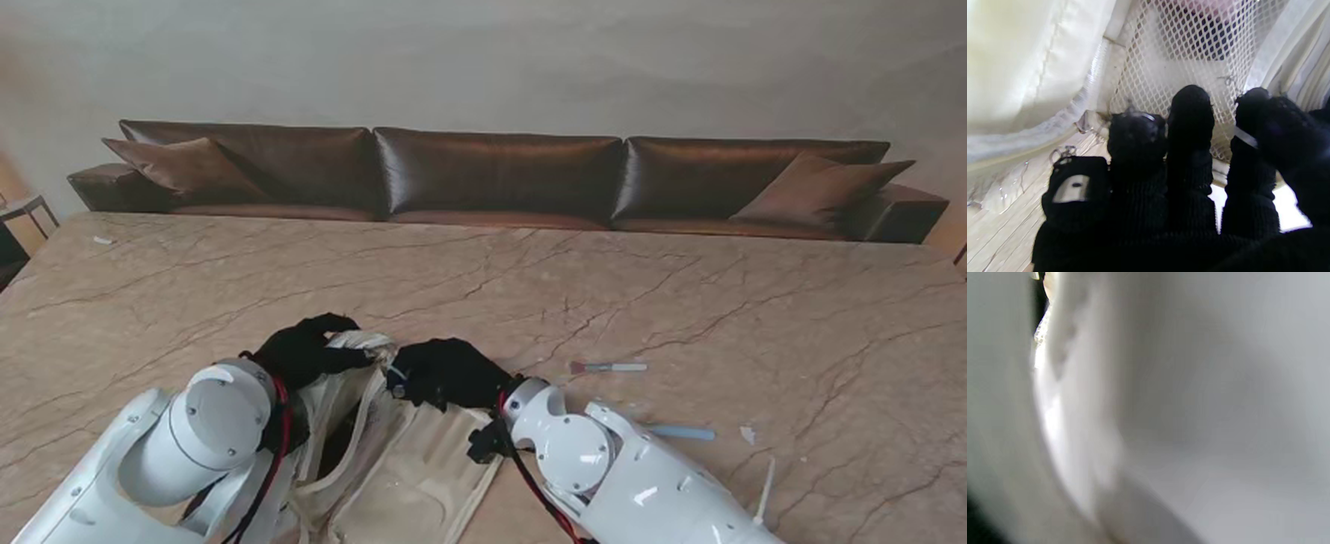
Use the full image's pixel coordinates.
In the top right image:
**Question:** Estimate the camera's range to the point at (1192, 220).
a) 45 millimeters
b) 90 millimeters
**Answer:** b

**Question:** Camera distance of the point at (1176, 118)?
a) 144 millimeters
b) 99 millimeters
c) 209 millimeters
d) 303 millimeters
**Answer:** b

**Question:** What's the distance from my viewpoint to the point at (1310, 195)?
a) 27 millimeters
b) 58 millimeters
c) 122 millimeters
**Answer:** b

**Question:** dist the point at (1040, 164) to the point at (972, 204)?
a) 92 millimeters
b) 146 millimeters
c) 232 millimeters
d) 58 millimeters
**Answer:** d

